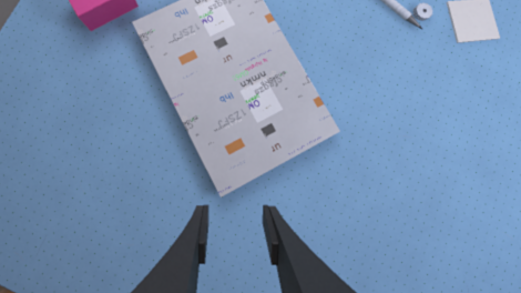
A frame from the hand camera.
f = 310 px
fingertips → the gear: 17.5 inches
fingertip plane to the marker: 12.9 inches
sideways and up-down gripper shift to the marker: Right by 9.0 inches, up by 5.3 inches
fingertip plane to the book: 10.5 inches
up/down move to align with the book (tool frame): Up by 1.2 inches
left/right shift for point (156, 175): Left by 3.5 inches
point (278, 159) L-R distance from jaws: Right by 2.4 inches
